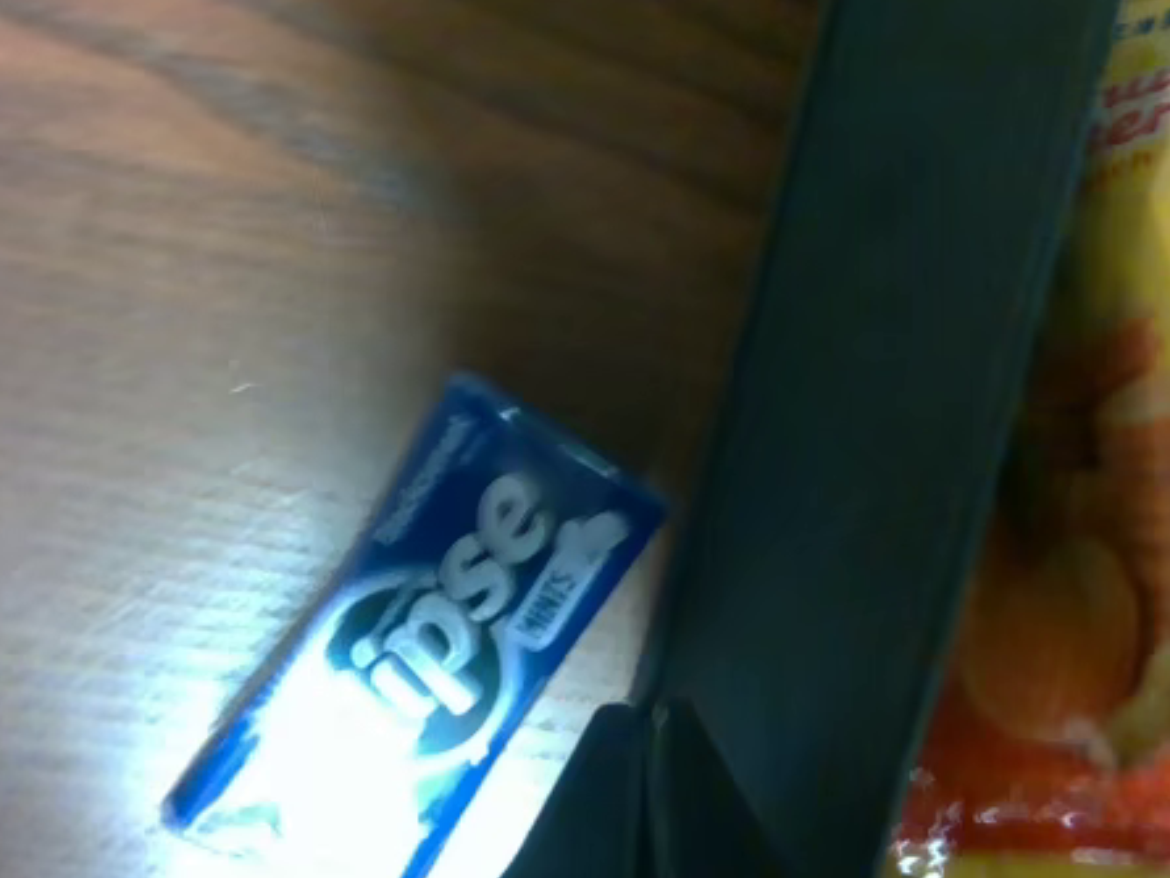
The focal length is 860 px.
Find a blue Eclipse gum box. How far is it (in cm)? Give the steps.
Pixel: (337, 771)
Edge pixels: (287, 851), (561, 434)
Apparent span = sqrt((561 - 287)^2 + (851 - 434)^2) = 499 px
Physical span: about 7.1 cm
Depth = focal length * physical span / apparent span = 860 * 7.1 / 499 = 12.2 cm
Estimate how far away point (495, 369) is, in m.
0.144
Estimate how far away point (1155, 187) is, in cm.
8.3
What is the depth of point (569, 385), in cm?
14.6
